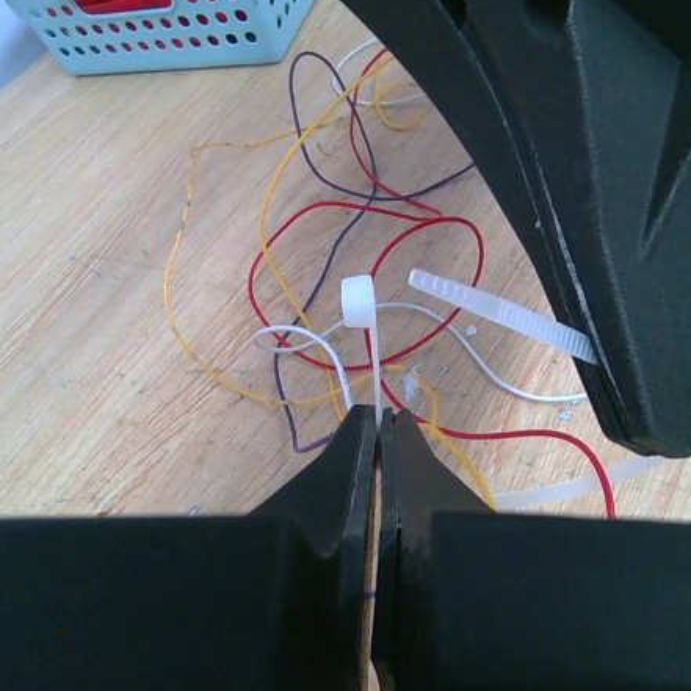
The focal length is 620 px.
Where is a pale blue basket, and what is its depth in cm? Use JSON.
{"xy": [221, 19], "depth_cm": 40.0}
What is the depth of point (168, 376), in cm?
29.3
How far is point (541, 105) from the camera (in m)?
0.105
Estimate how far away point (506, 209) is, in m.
0.123
